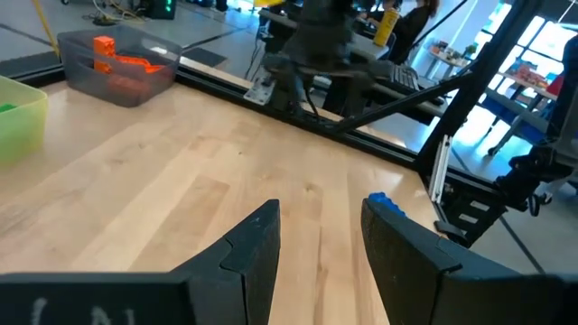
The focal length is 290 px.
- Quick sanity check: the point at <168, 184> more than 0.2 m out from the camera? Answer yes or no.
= yes
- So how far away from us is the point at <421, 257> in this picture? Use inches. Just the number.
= 2.5
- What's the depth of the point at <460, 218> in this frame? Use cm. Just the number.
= 73.8
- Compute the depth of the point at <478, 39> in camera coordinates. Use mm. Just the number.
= 4158
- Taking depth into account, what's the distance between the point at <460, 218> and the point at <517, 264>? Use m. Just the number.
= 2.317
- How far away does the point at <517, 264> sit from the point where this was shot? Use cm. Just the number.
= 240.4
